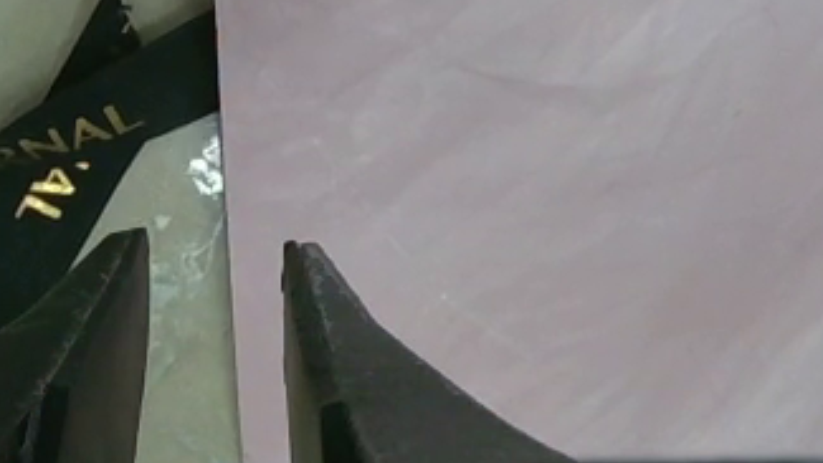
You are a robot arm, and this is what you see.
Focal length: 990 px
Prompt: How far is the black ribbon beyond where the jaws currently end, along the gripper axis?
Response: 2.4 inches

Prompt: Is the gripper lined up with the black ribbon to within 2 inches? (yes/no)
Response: No

